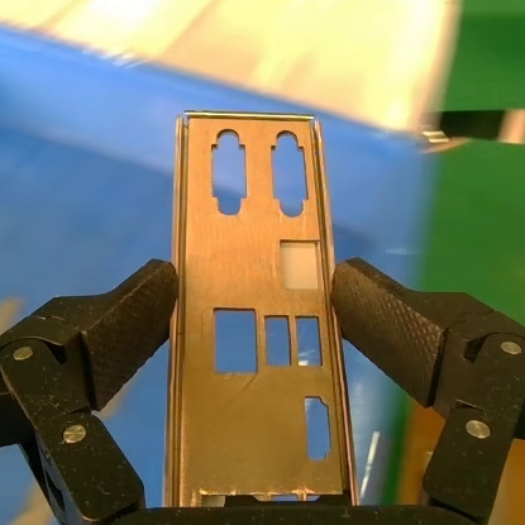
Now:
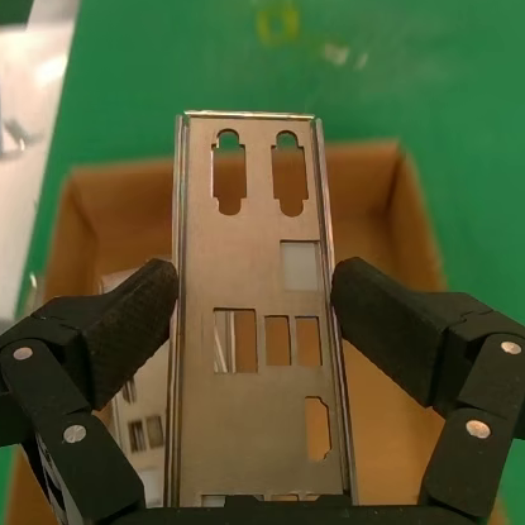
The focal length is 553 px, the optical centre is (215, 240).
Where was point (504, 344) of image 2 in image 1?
on the gripper
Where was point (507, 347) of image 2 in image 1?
on the gripper
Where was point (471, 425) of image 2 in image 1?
on the gripper
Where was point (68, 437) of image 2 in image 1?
on the gripper
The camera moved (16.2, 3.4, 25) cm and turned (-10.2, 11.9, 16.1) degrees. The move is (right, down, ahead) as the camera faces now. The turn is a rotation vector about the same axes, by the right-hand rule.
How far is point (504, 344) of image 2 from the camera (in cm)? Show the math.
Match in image 1: it moves with the camera, so can't triangulate
Estimated depth ≈ 11.0 cm
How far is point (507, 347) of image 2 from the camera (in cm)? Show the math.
Match in image 1: it moves with the camera, so can't triangulate
Estimated depth ≈ 11.0 cm
